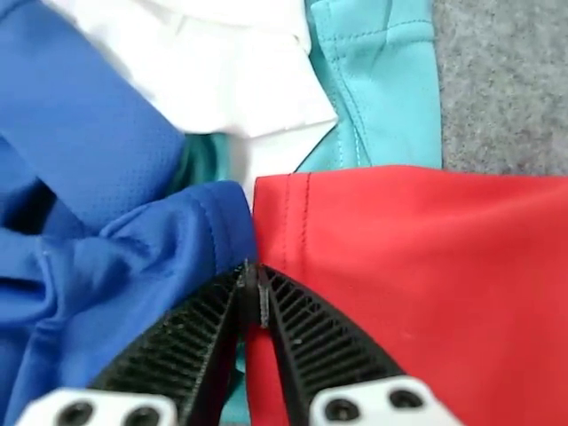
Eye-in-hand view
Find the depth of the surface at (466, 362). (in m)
I'd estimate 0.132 m.
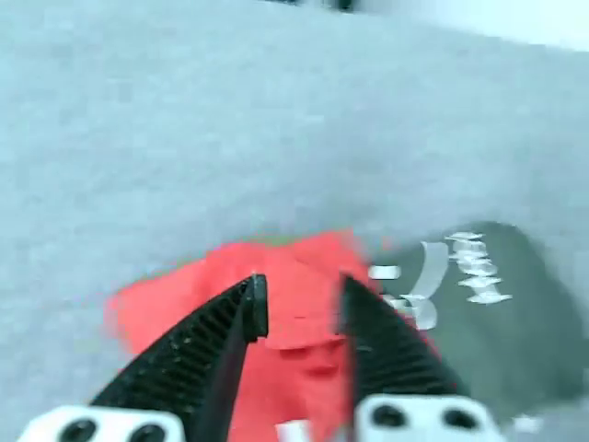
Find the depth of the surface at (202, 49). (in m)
I'd estimate 0.332 m.
